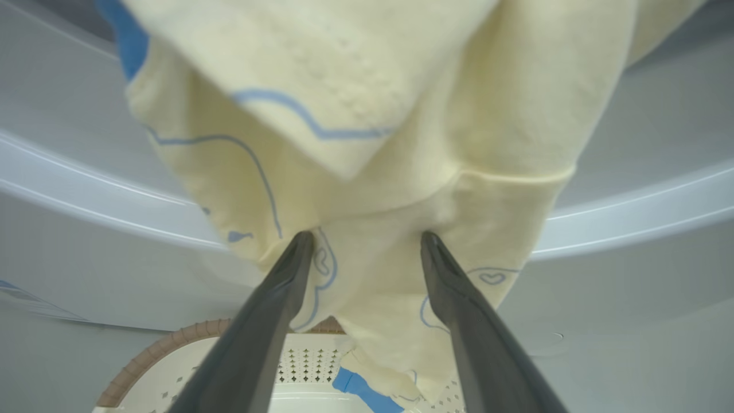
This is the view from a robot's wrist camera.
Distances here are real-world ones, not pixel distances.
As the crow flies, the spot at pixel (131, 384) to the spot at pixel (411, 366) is 6.5 in.
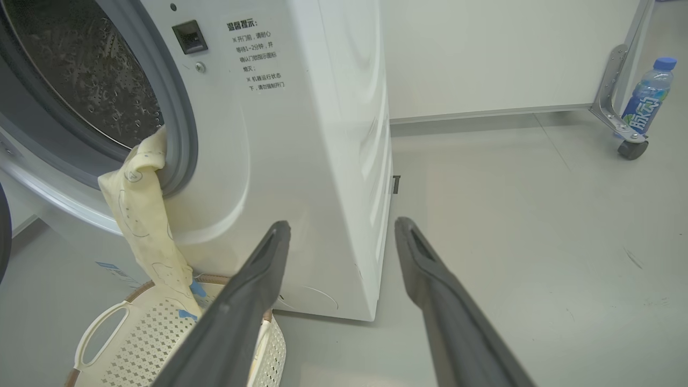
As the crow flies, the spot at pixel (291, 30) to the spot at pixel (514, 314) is 20.1 in.
